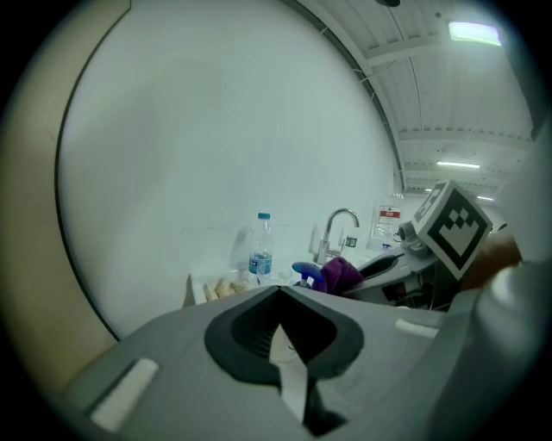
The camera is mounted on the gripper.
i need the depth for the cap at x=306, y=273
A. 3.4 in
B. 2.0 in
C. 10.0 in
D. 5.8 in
D
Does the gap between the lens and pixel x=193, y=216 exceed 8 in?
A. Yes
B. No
A
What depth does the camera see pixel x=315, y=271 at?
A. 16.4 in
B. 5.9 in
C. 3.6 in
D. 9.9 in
B
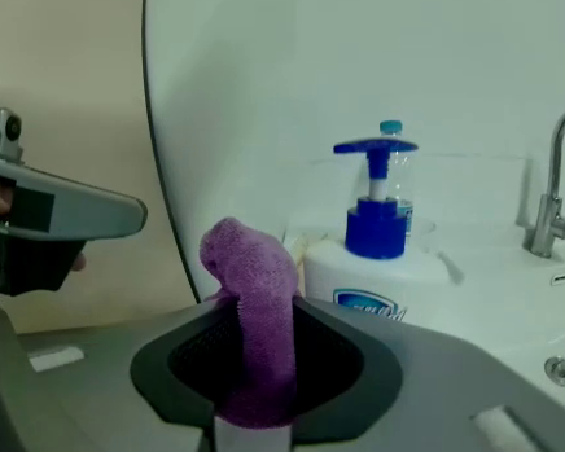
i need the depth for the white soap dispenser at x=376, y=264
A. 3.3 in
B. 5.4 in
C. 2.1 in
A
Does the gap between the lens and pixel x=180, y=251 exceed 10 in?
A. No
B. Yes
B
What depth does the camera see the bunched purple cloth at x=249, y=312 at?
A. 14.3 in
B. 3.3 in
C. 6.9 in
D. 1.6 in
B
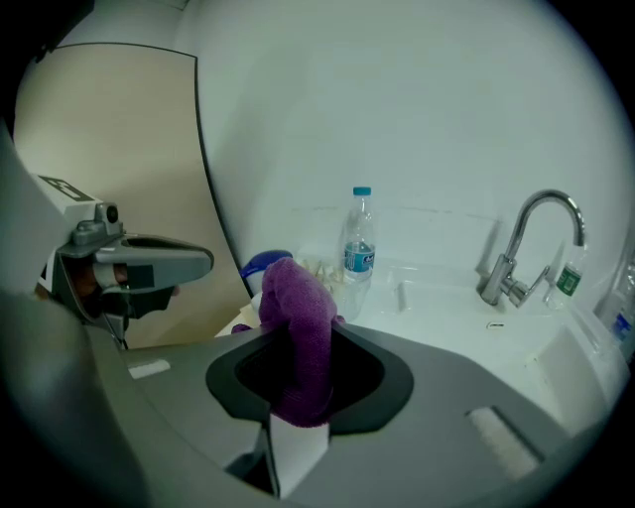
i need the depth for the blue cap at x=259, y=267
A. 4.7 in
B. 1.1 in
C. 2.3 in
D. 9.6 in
A
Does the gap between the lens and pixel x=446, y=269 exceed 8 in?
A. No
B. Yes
B
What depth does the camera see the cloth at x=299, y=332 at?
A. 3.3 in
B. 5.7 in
A
